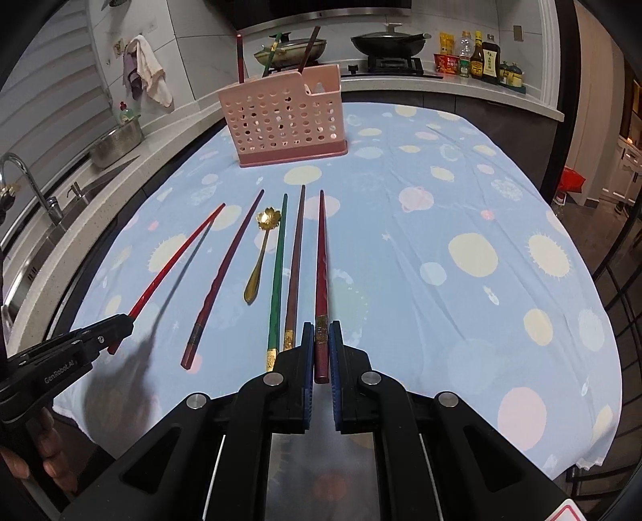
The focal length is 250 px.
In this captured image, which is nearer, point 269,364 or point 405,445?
point 405,445

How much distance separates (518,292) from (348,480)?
0.648ft

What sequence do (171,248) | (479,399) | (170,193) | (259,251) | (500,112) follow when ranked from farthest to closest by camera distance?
1. (500,112)
2. (170,193)
3. (171,248)
4. (259,251)
5. (479,399)

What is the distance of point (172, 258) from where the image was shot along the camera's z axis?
0.806ft

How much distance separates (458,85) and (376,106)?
1.322 ft

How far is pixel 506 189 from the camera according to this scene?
10.30 inches

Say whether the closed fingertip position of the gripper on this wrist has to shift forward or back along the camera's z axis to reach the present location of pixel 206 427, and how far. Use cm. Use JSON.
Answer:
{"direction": "back", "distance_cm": 7.5}

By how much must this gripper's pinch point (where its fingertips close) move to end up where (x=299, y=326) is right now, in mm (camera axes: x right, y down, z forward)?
(-18, 6, 53)

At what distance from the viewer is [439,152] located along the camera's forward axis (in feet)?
1.112

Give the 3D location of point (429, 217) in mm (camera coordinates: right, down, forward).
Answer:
(112, -54, 240)

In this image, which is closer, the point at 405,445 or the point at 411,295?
the point at 405,445

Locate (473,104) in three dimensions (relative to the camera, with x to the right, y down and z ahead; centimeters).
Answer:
(52.7, -57.7, 60.6)

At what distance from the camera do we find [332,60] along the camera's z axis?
0.971 m

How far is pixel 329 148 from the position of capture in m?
0.356

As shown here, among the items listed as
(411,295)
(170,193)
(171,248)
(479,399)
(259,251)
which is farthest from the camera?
(170,193)

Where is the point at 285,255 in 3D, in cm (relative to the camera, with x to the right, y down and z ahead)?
(-3.5, -1.3, 23.3)

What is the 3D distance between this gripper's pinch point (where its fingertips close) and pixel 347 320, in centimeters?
5.5

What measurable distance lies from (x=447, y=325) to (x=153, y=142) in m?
0.875

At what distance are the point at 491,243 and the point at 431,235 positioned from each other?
6.5cm

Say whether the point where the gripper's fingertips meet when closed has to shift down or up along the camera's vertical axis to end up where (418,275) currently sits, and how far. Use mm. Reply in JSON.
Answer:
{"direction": "up", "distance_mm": 31}

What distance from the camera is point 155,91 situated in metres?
0.619

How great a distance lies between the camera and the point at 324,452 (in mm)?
122

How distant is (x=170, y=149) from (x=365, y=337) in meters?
0.620

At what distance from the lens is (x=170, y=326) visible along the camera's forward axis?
197mm

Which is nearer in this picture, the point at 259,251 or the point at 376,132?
the point at 259,251

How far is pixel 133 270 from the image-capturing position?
26.0 centimetres

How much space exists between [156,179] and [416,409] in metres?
0.632
